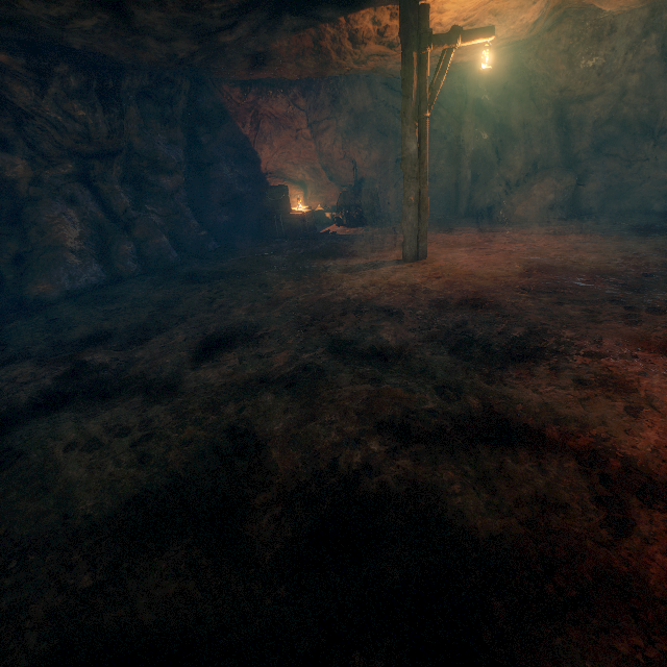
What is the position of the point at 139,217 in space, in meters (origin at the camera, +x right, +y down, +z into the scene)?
(-5.77, -3.45, 9.90)

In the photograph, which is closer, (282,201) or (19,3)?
(19,3)

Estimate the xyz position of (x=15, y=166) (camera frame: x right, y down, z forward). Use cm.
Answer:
(-765, -402, 802)

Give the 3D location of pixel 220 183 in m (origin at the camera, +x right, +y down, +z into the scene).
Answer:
(-4.42, -5.85, 13.05)

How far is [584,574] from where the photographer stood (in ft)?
6.57

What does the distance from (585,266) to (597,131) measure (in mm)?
7352

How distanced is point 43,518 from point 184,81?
11544 mm

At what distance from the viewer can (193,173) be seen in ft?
42.5

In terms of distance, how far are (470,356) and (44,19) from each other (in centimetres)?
755

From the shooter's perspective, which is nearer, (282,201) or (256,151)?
(282,201)

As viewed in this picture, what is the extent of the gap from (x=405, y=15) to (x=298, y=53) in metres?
2.84

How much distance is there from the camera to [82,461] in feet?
10.4

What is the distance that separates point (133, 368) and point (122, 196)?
7.39 m

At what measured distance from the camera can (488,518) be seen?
2.32 meters

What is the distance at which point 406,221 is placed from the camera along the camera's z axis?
7.57 metres

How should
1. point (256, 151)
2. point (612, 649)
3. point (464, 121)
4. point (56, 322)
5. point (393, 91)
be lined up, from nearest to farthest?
point (612, 649) < point (56, 322) < point (464, 121) < point (393, 91) < point (256, 151)

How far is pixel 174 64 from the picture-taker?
6.85 m

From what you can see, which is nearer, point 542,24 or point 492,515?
point 492,515

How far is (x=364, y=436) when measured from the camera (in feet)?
9.87

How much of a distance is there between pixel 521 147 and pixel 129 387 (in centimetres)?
1347

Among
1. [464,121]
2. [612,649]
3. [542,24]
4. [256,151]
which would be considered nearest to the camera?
[612,649]

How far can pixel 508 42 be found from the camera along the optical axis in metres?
8.12

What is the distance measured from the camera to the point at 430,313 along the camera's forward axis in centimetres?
525
